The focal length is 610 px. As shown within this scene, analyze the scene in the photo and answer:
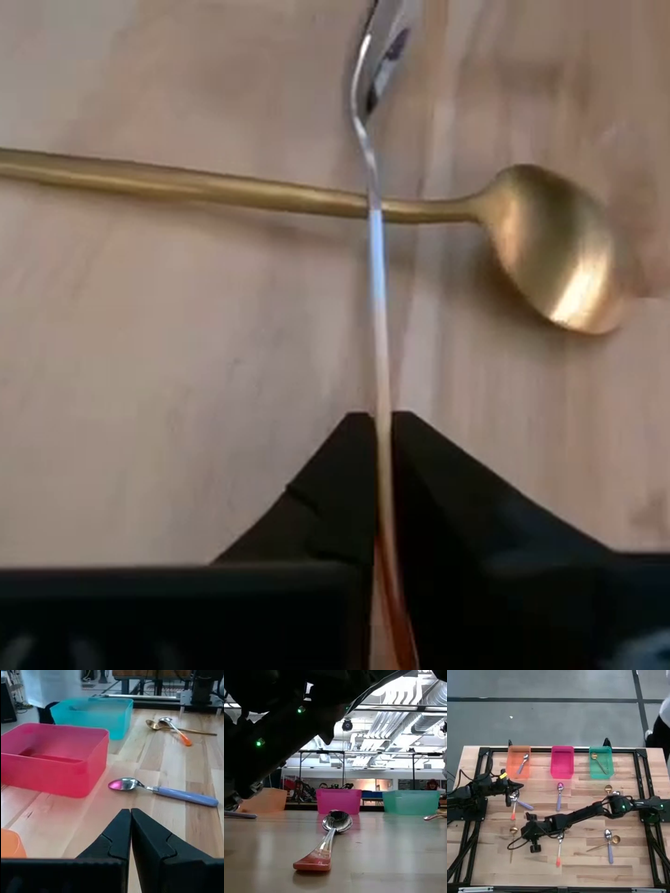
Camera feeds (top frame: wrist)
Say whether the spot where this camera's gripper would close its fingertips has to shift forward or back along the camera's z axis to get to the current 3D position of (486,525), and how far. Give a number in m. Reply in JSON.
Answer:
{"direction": "back", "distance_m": 0.044}

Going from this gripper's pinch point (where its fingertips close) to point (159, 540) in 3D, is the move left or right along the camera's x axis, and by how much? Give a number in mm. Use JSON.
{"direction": "left", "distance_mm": 37}

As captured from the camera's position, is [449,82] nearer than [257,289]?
No

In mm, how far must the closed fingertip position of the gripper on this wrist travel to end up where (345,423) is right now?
14

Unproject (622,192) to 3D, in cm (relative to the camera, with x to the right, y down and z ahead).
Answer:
(6.4, -3.2, 13.3)

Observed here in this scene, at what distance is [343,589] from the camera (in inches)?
1.32

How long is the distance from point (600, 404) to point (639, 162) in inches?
2.47

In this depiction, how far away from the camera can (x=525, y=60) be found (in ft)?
0.495

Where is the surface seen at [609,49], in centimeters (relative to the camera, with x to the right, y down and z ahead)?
(7.1, -7.4, 15.5)

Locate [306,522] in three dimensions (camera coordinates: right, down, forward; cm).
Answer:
(-0.3, 2.0, 6.5)

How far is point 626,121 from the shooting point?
0.144m

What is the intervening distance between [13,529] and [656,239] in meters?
0.134

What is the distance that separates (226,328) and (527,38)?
0.112 meters

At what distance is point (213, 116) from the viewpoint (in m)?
0.135

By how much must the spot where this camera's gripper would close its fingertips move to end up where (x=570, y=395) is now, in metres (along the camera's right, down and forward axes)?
(0.034, -0.008, 0.001)

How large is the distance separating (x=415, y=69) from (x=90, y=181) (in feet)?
0.267

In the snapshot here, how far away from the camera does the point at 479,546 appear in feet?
0.199

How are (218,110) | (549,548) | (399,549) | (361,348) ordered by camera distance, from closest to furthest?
(549,548)
(399,549)
(361,348)
(218,110)

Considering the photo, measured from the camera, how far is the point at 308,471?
78mm

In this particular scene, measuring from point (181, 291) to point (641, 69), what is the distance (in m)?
0.128

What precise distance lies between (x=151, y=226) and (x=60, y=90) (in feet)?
0.149

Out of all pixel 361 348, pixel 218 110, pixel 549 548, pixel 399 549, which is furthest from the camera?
pixel 218 110

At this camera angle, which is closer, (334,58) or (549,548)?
(549,548)

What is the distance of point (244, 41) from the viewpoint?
147mm

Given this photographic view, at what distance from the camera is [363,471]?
0.258ft

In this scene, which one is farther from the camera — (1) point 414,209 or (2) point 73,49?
(2) point 73,49

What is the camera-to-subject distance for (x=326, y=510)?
0.068m
